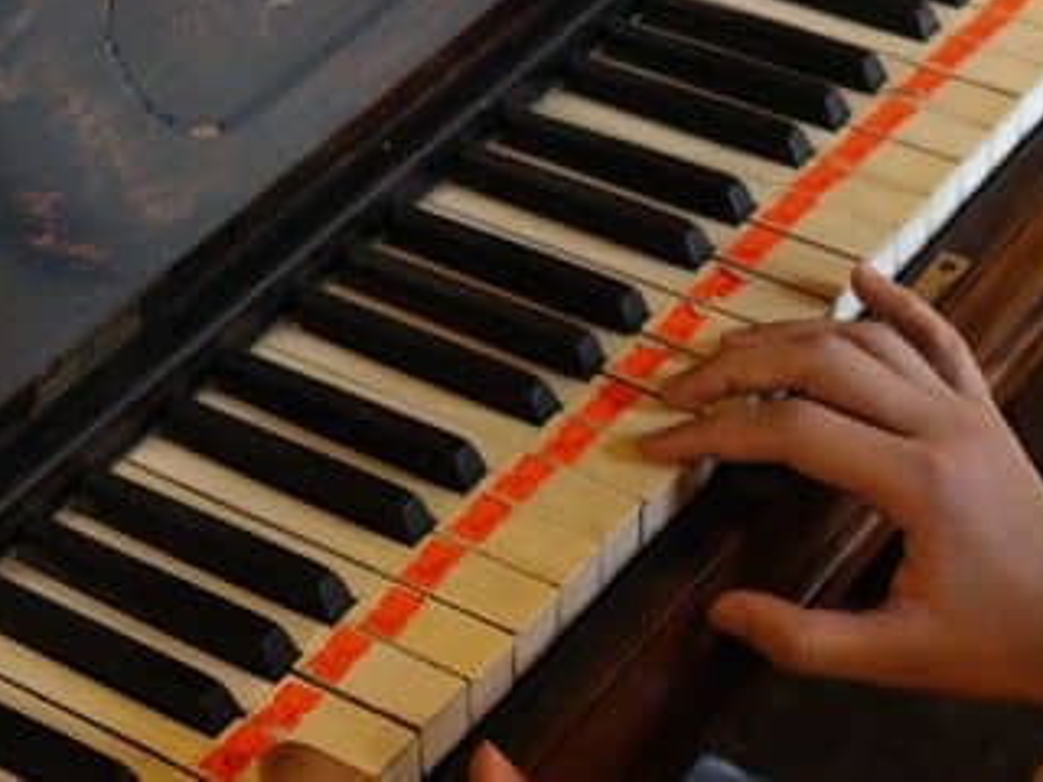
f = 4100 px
From the viewpoint of this photo, the worn white key at (366, 545) is 1.23 metres away.
The vector from the piano key at (321, 666) to the black piano key at (102, 653) has a length of 0.06 metres.
The z-distance from the camera to pixel (718, 167) is 1.37 metres.
The range from the camera to the piano key at (321, 666) is 1.19 metres.
Looking through the camera, the black piano key at (102, 653) is about 1.20 metres away.
The direct distance between pixel (604, 285) and the worn white key at (366, 545) works out to 0.14 metres.
